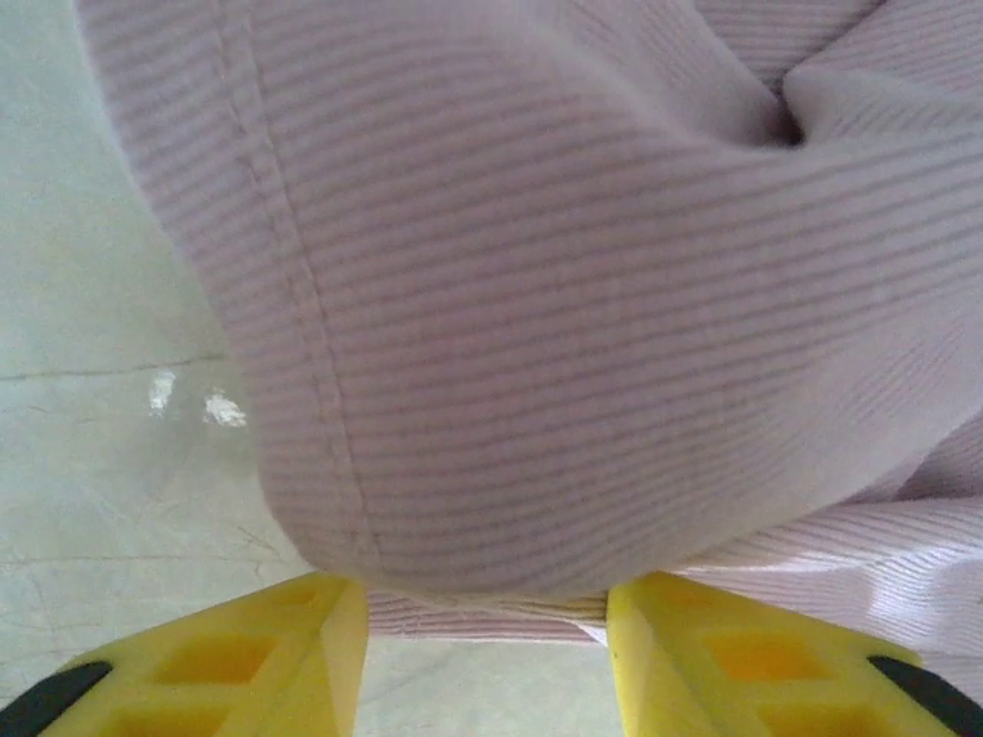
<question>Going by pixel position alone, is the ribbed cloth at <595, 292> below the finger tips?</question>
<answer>no</answer>
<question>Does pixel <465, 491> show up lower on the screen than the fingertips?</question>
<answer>no</answer>
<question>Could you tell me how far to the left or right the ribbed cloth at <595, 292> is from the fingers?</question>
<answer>right by 12 mm</answer>
